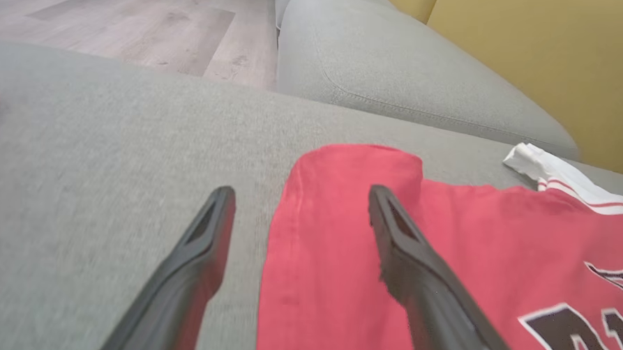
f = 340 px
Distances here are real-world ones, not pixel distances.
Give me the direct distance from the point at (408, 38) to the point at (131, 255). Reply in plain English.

35.1 inches or so.

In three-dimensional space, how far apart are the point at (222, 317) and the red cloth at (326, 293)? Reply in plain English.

Approximately 1.8 inches.

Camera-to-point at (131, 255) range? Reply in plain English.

Approximately 6.0 inches.

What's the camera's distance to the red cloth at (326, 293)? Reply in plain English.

Roughly 6.1 inches.

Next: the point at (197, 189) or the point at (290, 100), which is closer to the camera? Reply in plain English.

Going with the point at (197, 189).

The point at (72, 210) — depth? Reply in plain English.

The camera is 6.4 inches from the point at (72, 210).

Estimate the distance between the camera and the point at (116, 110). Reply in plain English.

About 9.7 inches.

